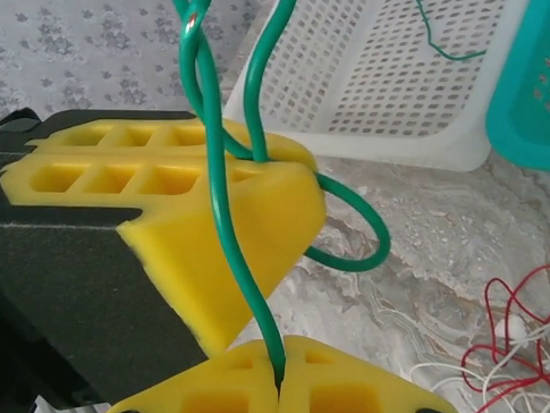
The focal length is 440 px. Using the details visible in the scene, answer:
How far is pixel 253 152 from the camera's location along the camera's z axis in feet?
0.30

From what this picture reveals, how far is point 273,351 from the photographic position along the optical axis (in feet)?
0.26

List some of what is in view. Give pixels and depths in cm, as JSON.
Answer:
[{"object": "table", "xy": [441, 217], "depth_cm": 36.0}]

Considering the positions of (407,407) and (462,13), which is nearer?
(407,407)

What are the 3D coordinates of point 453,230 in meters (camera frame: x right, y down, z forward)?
(0.140, 0.019, 0.349)

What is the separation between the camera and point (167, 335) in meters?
0.09

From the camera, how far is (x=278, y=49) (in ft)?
1.52

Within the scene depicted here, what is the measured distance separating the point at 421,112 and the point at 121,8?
49.1 cm

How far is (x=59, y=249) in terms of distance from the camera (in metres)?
0.08

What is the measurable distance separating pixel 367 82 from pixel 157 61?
38.7 centimetres

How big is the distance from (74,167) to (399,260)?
1.046 ft

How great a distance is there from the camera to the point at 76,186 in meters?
0.09

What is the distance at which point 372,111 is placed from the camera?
0.45 meters

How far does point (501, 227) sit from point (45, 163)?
1.043ft

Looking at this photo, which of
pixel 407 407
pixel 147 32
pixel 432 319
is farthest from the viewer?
pixel 147 32

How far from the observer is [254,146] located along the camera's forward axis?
0.09m

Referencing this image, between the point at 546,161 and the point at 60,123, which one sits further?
the point at 546,161

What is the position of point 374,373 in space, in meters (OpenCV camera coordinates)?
(0.017, 0.028, 0.074)
